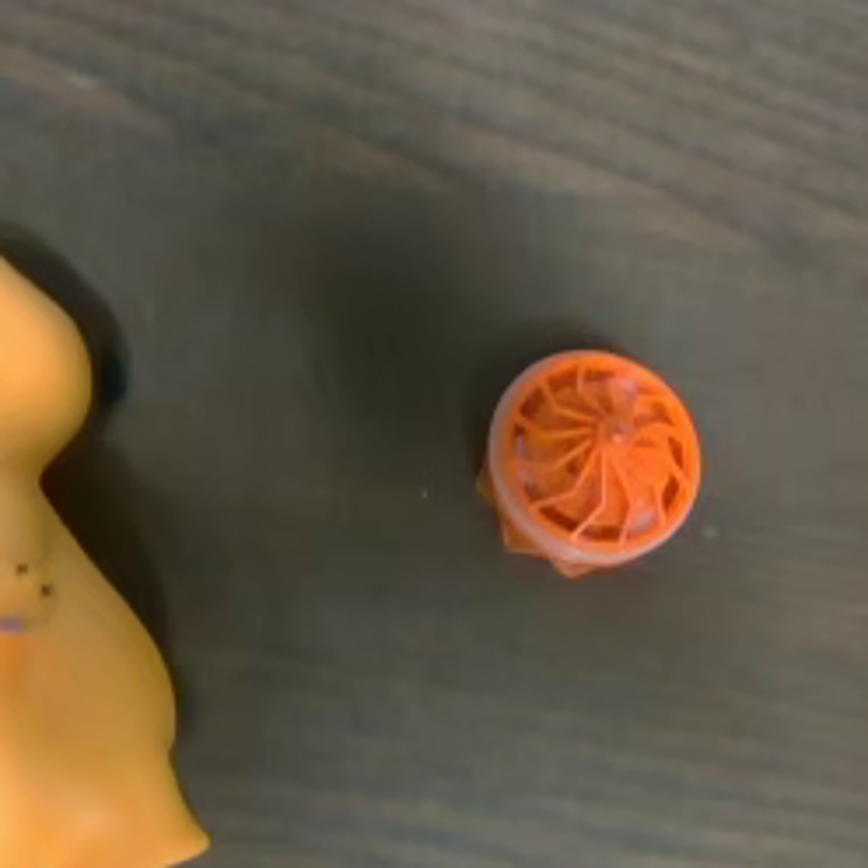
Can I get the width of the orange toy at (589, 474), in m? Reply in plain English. roughly 0.052 meters
